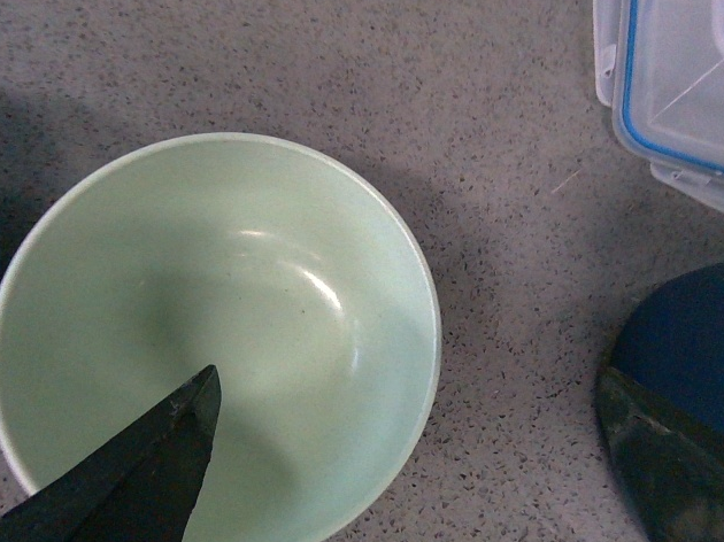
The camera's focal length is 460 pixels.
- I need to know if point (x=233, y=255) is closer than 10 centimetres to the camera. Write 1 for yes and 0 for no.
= 0
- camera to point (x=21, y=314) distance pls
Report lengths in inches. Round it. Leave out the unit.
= 5
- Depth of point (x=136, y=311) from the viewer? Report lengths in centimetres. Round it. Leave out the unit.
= 18
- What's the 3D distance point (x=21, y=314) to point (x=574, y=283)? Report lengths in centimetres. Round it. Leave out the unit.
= 22
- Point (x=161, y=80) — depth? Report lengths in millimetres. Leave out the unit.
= 211
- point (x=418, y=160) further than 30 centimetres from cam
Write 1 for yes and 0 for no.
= 0
